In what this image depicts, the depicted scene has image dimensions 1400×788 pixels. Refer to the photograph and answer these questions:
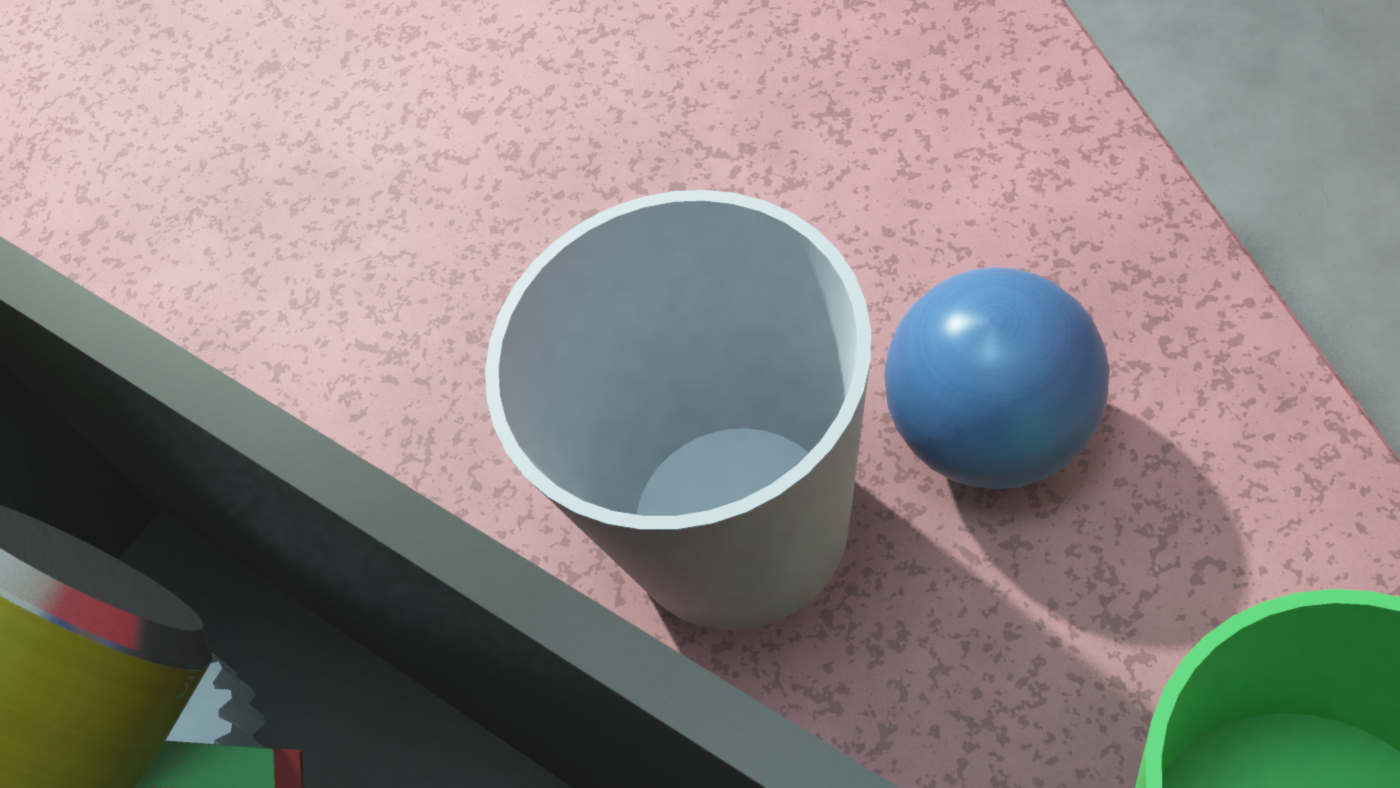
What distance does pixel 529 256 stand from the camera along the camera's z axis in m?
0.49

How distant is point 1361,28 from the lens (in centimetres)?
128.7

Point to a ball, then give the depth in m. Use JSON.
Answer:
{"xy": [996, 378], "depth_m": 0.386}

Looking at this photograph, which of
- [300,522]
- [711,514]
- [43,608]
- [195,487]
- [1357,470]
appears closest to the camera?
[43,608]

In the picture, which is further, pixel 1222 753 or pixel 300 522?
pixel 1222 753

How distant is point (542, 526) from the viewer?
0.45m

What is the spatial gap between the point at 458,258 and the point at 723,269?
0.13 metres

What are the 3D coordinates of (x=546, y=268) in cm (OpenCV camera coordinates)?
(-3.6, -2.9, 37.5)

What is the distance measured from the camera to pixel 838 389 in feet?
1.29

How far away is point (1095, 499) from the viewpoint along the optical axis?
1.390 feet

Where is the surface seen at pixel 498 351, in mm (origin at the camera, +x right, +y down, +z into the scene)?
(-45, -10, 364)

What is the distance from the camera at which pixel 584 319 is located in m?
0.39

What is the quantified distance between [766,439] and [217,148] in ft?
0.73

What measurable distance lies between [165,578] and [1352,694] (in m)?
0.31

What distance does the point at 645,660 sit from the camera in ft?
0.79

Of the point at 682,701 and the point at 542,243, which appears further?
the point at 542,243

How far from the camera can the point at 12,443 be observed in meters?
0.41

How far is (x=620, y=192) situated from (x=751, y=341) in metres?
0.10
